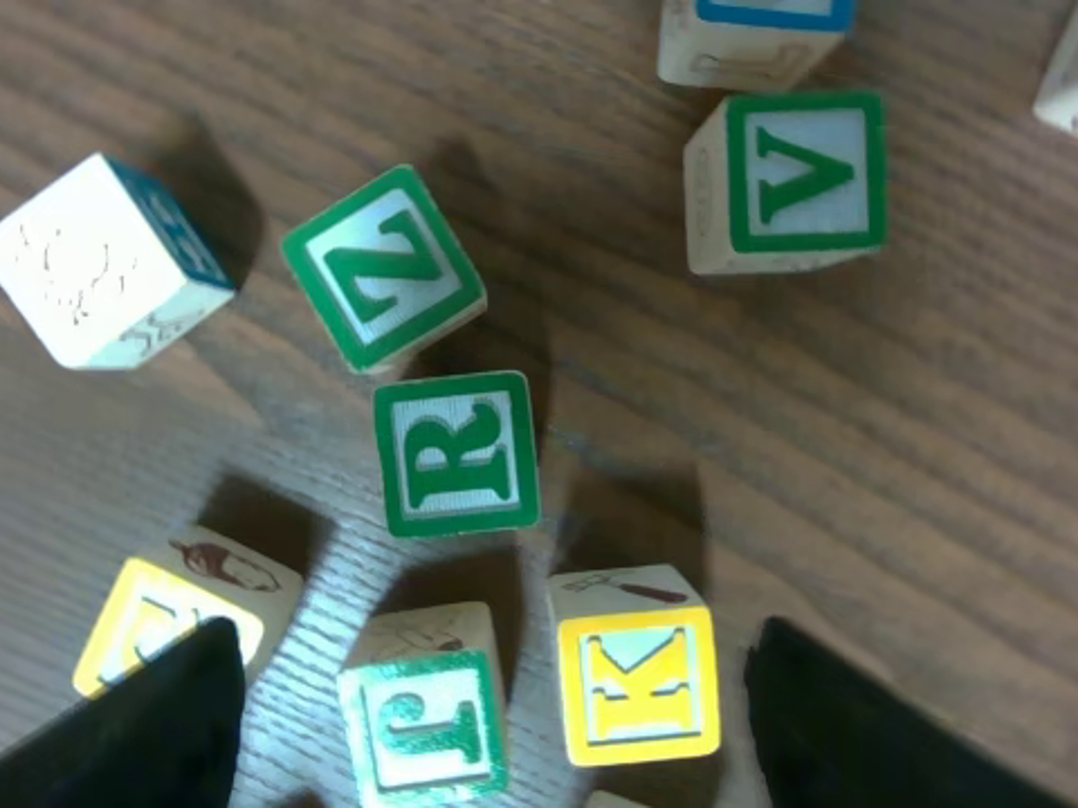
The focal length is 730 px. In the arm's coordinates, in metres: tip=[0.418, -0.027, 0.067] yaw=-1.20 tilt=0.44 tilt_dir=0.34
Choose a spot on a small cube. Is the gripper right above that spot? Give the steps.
Small cube: pixel (627, 613)
Spot straight below the gripper: (481, 542)
Offset right in the picture ≈ 0.028 m
Offset up in the picture ≈ -0.007 m
Picture right, in the arm's axes = (cos(yaw), sin(yaw)) = (cos(-1.20), sin(-1.20)) = (0.362, -0.932)
Picture up, in the arm's axes = (-sin(yaw), cos(yaw)) = (0.932, 0.362)
Move = offset right · picture right + offset up · picture up = 0.028 · (0.362, -0.932) + (-0.007) · (0.932, 0.362) = (0.004, -0.029) m
Target = tip + move = (0.418, -0.027) + (0.004, -0.029) = (0.422, -0.056) m
Distance to move = √(0.004² + (-0.029)²) = 0.029 m
Lined up (within 0.02 m)? 0.029 ≥ 0.02, so no
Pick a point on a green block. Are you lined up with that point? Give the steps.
Green block: pixel (452, 423)
Spot straight below the gripper: (481, 542)
Offset right in the picture ≈ -0.006 m
Offset up in the picture ≈ 0.029 m
Picture right, in the arm's axes = (cos(yaw), sin(yaw)) = (cos(-1.20), sin(-1.20)) = (0.362, -0.932)
Picture up, in the arm's axes = (-sin(yaw), cos(yaw)) = (0.932, 0.362)
Move = offset right · picture right + offset up · picture up = -0.006 · (0.362, -0.932) + 0.029 · (0.932, 0.362) = (0.025, 0.016) m
Target = tip + move = (0.418, -0.027) + (0.025, 0.016) = (0.443, -0.011) m
Distance to move = √(0.025² + 0.016²) = 0.030 m
Lined up (within 0.02 m)? 0.030 ≥ 0.02, so no
